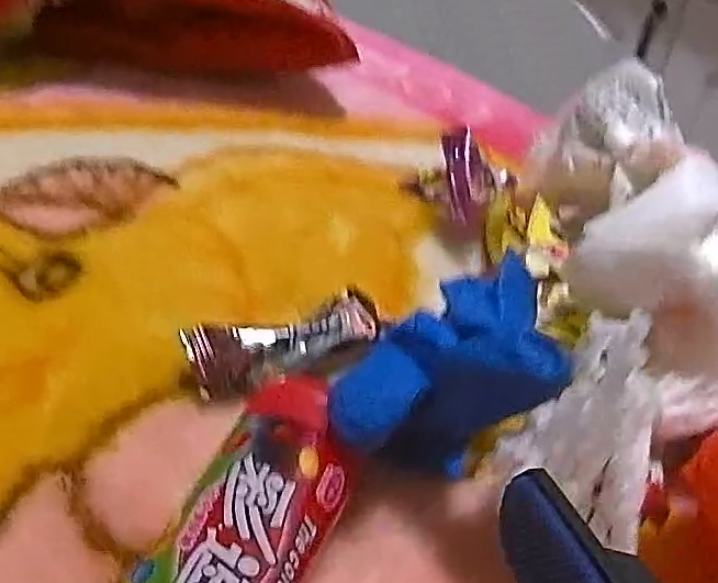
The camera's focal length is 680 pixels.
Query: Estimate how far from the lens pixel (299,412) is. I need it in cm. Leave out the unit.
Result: 15.8
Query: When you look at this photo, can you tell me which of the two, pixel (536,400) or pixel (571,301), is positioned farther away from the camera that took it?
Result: pixel (571,301)
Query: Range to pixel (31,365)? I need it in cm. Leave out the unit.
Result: 17.9
